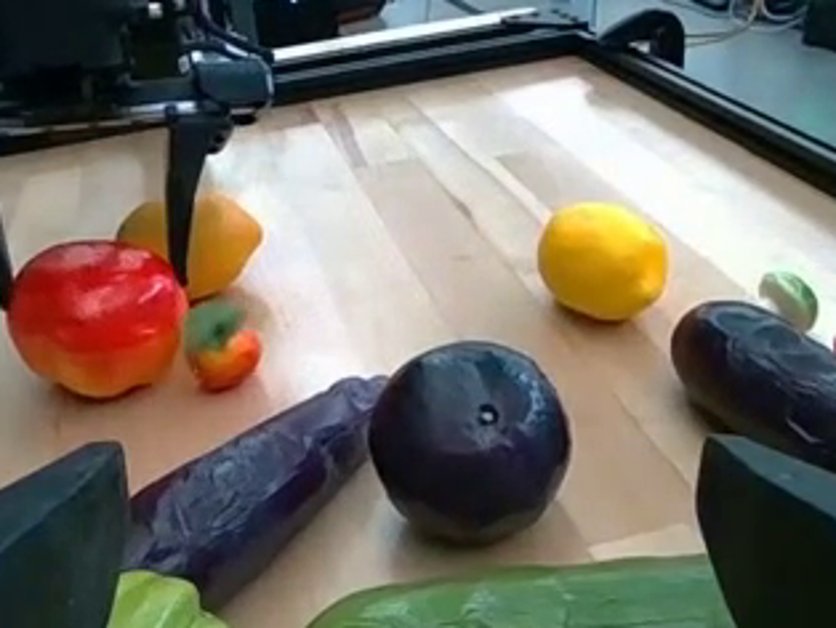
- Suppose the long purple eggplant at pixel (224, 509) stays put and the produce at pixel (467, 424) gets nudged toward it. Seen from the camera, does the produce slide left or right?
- left
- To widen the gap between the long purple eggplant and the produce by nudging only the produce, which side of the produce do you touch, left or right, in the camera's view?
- left
